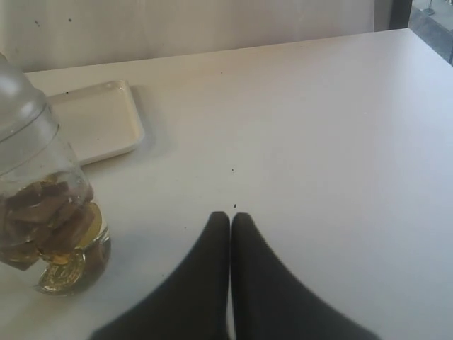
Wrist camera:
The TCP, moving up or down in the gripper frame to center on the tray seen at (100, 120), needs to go 5.8 cm down.
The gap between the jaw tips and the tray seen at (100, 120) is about 43.7 cm.
